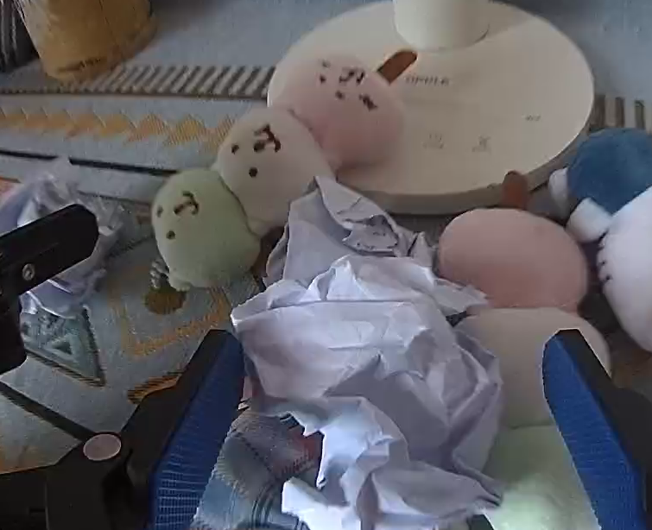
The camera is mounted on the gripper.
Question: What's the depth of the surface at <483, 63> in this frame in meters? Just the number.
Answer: 0.234

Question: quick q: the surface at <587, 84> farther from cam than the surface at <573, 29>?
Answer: nope

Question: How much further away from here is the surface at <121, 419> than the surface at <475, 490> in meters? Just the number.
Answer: 0.085

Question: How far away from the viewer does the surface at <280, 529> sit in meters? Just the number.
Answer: 0.120

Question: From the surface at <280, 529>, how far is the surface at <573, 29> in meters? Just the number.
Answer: 0.291

